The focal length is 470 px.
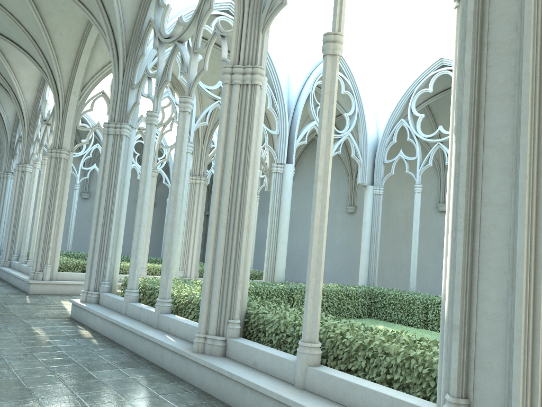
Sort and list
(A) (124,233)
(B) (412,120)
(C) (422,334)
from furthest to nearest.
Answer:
(A) (124,233) → (B) (412,120) → (C) (422,334)

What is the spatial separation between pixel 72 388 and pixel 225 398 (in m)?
1.68

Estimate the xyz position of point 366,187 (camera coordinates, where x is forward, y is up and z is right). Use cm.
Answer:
(1505, 52, 305)

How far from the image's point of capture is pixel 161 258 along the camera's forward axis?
23.5 m

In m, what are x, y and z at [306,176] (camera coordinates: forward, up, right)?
(24.10, 1.37, 1.81)

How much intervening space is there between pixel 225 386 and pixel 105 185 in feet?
19.3

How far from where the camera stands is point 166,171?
2945 centimetres

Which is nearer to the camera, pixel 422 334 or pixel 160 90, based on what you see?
pixel 160 90

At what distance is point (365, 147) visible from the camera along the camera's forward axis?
14766 mm

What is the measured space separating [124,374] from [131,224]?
905 inches

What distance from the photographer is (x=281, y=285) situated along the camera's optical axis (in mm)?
11401

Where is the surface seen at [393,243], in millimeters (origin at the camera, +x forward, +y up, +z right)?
(19367, -1649, 5034)

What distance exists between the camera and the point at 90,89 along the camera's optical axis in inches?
557

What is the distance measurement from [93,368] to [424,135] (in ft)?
37.0

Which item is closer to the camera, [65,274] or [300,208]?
[65,274]

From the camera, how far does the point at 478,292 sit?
3225 mm

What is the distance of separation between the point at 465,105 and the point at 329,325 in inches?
114

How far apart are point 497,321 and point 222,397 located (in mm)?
3202

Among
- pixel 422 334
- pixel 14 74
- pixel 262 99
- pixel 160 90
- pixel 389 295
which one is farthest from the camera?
pixel 14 74

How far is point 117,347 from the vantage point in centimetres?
727

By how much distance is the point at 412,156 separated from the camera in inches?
756

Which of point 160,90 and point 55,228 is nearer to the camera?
point 160,90

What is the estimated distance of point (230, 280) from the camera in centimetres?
587
